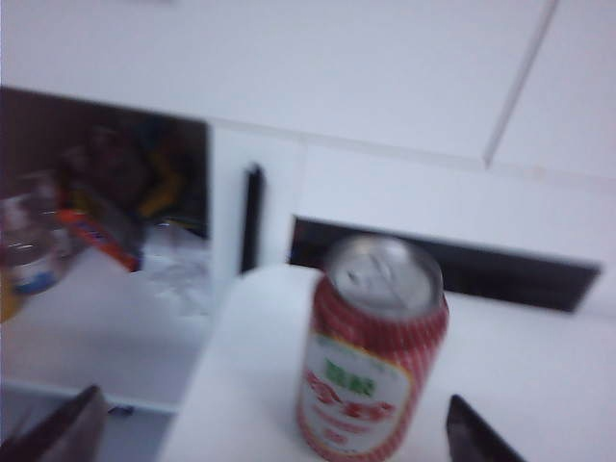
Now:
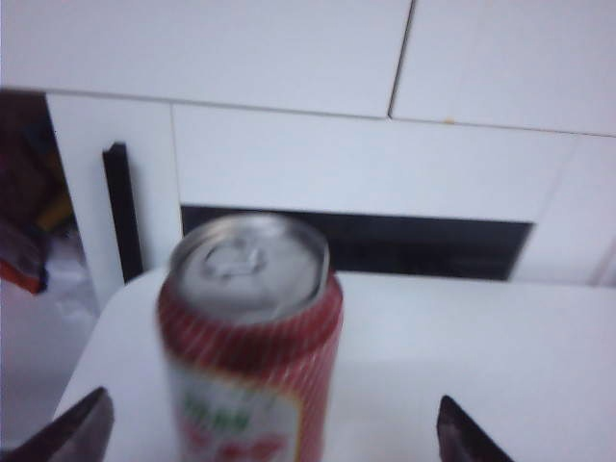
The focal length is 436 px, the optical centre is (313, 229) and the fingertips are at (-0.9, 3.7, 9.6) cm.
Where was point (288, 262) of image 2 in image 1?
[410, 279]
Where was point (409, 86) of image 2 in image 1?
[508, 136]
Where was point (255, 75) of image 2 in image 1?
[376, 119]
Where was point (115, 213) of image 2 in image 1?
[247, 218]
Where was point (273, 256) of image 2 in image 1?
[400, 273]
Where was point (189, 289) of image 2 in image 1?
[340, 286]
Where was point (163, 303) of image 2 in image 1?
[319, 293]
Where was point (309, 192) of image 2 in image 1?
[403, 218]
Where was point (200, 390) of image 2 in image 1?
[339, 360]
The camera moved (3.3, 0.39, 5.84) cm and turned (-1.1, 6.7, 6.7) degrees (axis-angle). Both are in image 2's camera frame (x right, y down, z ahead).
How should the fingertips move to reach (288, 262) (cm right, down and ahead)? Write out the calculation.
In image 1: (410, 279)
Lens distortion: small
With the camera's turn undone = (410, 279) rotated by (1.1, -6.7, -6.7) degrees = (362, 261)
Parallax in x = 362 - 288 = 74 px
Pixels from centre = 362 - 313 = 49 px
Depth = (focal length * move right - pixels from centre * move ahead) / parallax = (436 * 3.3 - 49 * 5.84) / 74 = (1438.8 - 286.16) / 74 = 1152.64 / 74 = 15.6 cm
Right of the camera = (x - centre x) * depth / focal length = (288 - 313) * 15.6 / 436 = -0.9 cm
Down from the camera = (y - centre y) * depth / focal length = (262 - 229) * 15.6 / 436 = 1.2 cm
From the fingertips = (right, down, depth) - fingertips = (-0.9, 1.2, 15.6) - (-0.9, 3.7, 9.6) = (0.0, -2.5, 6.0) cm
Between the fingers? no
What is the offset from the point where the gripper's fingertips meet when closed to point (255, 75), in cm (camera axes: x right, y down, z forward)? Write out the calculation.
In image 1: (376, 119)
Lens distortion: small
With the camera's turn undone = (376, 119) rotated by (1.1, -6.7, -6.7) degrees = (311, 107)
Parallax in x = 311 - 255 = 56 px
Pixels from centre = 311 - 313 = -2 px
Depth = (focal length * move right - pixels from centre * move ahead) / parallax = (436 * 3.3 - (-2) * 5.84) / 56 = (1438.8 - (-11.68)) / 56 = 1450.48 / 56 = 25.9 cm
Right of the camera = (x - centre x) * depth / focal length = (255 - 313) * 25.9 / 436 = -3.4 cm
Down from the camera = (y - centre y) * depth / focal length = (75 - 229) * 25.9 / 436 = -9.1 cm
From the fingertips = (right, down, depth) - fingertips = (-3.4, -9.1, 25.9) - (-0.9, 3.7, 9.6) = (-2.5, -12.8, 16.3) cm
Between the fingers? no
